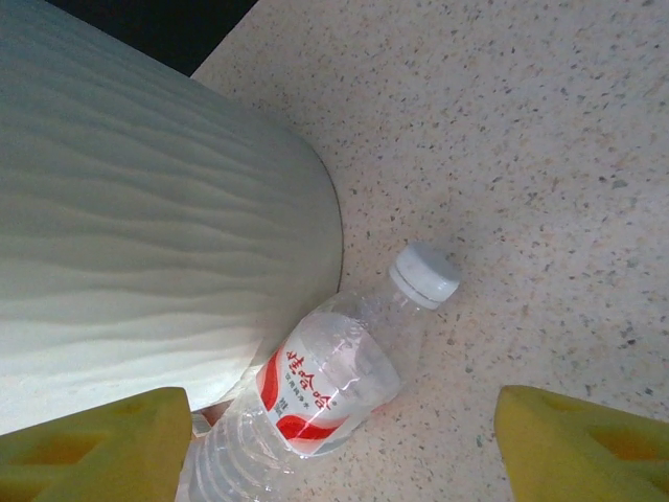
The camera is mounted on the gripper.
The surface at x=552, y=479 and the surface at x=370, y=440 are one hundred ninety-eight millimetres apart.
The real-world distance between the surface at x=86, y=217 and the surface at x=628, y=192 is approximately two hundred twenty-three millimetres.
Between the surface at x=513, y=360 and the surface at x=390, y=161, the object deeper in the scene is the surface at x=390, y=161.
